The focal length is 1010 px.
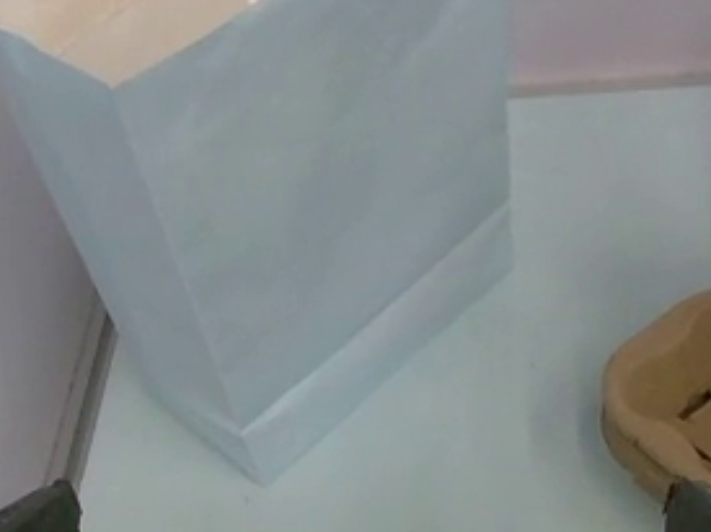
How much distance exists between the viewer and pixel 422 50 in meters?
0.457

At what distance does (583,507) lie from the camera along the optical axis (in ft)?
1.653

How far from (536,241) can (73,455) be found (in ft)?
1.015

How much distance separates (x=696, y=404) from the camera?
49.7 centimetres

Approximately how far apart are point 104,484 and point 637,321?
316 mm

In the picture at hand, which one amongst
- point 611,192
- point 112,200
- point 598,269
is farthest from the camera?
point 611,192

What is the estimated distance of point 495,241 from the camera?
0.590 m

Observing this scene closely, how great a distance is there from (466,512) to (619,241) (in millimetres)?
212

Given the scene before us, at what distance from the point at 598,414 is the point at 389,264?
142 millimetres

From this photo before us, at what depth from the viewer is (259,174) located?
1.363 feet

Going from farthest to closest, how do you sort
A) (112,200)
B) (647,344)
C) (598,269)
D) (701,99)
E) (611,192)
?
(701,99)
(611,192)
(598,269)
(647,344)
(112,200)

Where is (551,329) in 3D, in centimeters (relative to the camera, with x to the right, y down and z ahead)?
(11.5, 3.8, 58.6)

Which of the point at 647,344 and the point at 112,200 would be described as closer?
the point at 112,200

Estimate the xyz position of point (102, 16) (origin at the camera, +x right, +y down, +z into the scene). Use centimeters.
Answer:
(-11.4, -11.1, 47.4)

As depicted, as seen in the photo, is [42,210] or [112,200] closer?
[112,200]

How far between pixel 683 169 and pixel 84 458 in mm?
417

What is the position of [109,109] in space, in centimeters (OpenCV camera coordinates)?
(-8.4, -5.3, 35.7)

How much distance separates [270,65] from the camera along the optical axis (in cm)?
38.9

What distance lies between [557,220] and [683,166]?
0.312 ft

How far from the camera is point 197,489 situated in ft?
1.779

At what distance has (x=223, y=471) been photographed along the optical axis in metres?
0.548

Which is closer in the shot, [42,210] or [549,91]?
[42,210]

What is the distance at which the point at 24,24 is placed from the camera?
44.0 cm
